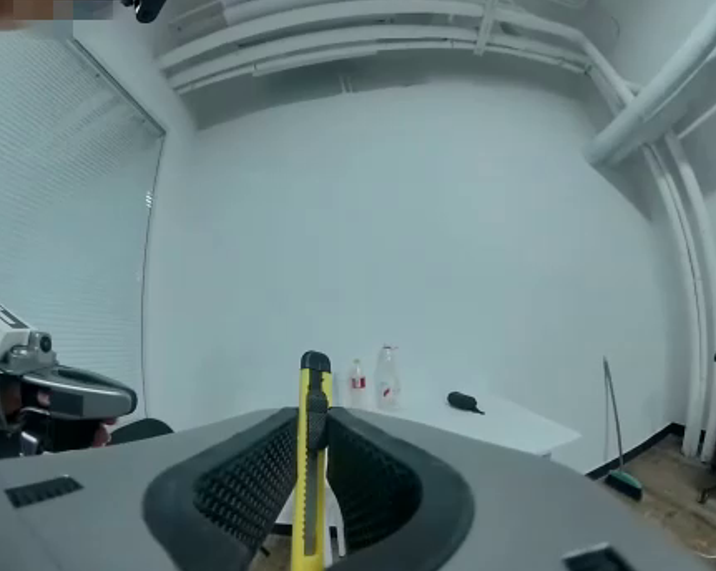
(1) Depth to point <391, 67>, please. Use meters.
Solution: 1.51 meters
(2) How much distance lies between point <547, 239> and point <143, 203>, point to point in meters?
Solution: 2.20 meters
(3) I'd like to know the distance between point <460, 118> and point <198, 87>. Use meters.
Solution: 1.73 meters
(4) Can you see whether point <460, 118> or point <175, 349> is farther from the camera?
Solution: point <460, 118>
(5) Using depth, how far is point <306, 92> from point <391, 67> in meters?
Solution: 0.66 meters
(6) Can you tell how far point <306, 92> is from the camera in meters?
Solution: 1.47 meters
